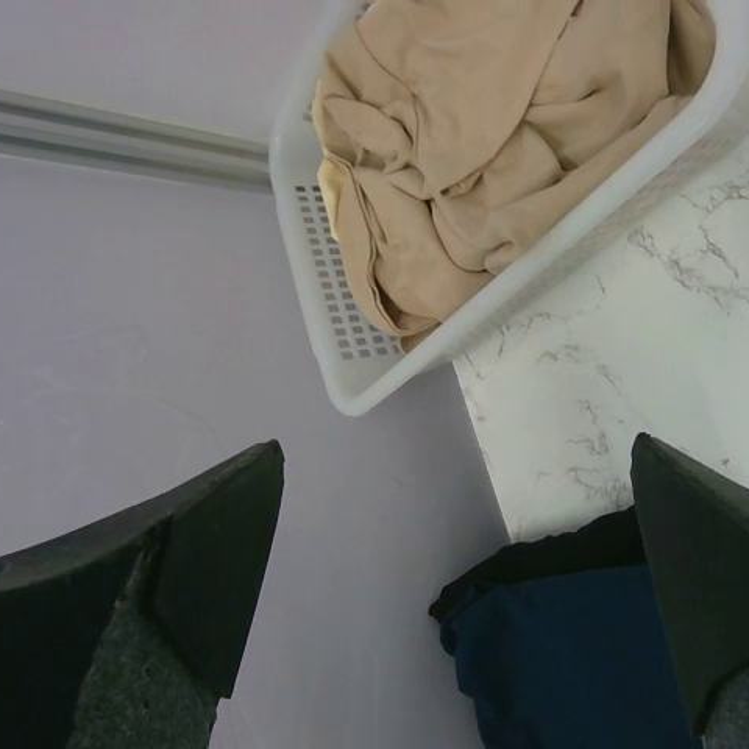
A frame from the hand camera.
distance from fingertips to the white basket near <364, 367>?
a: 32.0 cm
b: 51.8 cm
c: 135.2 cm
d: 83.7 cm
a
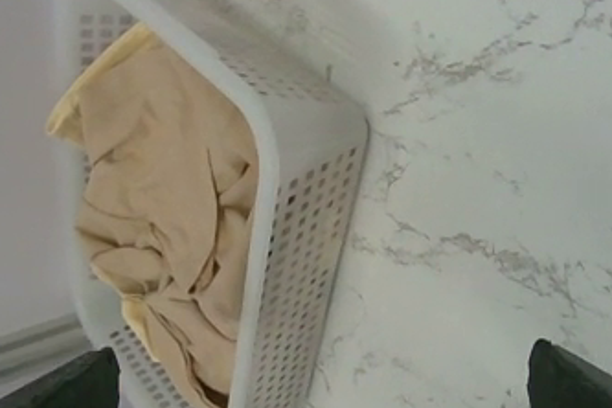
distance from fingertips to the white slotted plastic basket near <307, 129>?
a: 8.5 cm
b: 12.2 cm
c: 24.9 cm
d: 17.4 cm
c
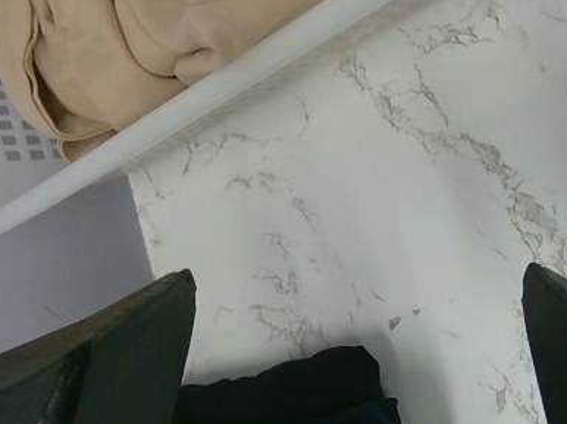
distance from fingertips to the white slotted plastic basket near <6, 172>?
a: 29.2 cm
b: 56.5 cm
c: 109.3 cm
a
